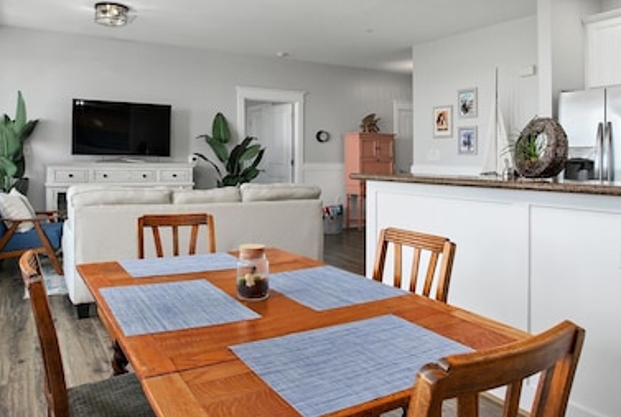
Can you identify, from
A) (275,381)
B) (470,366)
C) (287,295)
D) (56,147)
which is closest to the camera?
(470,366)

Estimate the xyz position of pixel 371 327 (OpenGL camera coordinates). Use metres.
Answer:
(0.15, -0.29, -1.32)

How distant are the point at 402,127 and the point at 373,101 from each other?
76 cm

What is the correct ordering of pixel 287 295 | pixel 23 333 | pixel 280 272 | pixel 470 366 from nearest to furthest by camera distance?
pixel 470 366, pixel 287 295, pixel 280 272, pixel 23 333

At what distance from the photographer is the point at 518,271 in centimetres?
235

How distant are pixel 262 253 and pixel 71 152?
5606 mm

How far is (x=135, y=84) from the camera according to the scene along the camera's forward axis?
667 centimetres

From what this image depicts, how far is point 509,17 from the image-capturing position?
5.33 meters

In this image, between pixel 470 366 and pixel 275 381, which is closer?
pixel 470 366

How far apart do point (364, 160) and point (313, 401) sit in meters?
7.14

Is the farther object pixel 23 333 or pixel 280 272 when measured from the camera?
pixel 23 333

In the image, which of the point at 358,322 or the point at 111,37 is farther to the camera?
the point at 111,37

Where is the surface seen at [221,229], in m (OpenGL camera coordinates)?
(-0.66, -0.15, -3.84)

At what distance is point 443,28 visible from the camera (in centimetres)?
583

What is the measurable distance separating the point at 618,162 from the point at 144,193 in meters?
3.60

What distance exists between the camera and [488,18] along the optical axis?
539 cm

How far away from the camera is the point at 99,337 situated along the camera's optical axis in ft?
10.4

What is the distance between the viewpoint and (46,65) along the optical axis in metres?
6.14

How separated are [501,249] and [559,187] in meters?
0.45

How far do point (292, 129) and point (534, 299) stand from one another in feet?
20.0

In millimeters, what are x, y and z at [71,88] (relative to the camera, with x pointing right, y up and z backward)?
(-2984, 1514, -6288)

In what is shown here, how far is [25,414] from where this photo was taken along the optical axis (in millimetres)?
2265

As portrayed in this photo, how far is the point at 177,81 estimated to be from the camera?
22.7 feet
